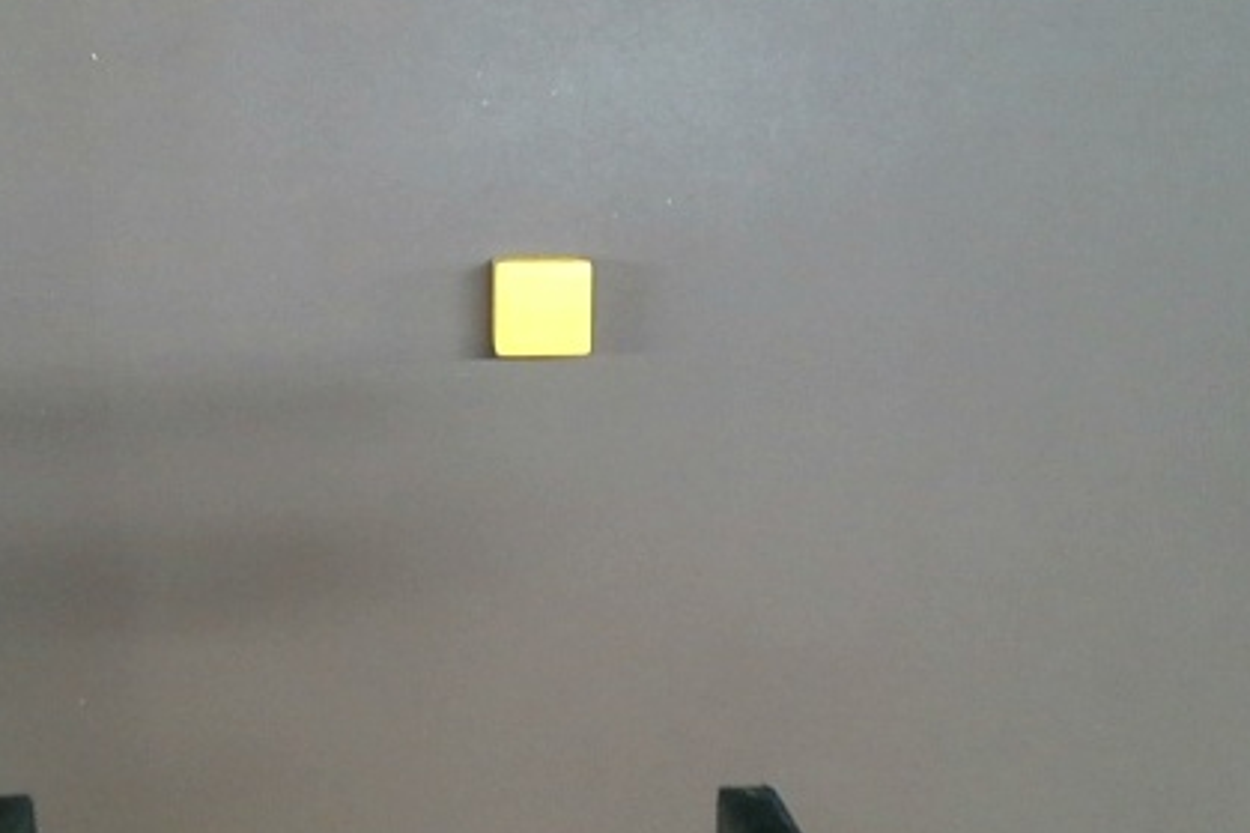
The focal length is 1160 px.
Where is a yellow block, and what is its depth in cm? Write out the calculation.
Location: (544, 294)
Endpoints: (493, 307), (592, 307)
Span in pixels = 592 - 493 = 99 px
Real span ≈ 5.4 cm
Depth = focal length * real span / span in pixels = 1160 * 5.4 / 99 = 63.3 cm
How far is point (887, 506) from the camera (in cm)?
67.9
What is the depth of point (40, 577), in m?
0.686
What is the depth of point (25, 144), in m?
0.645
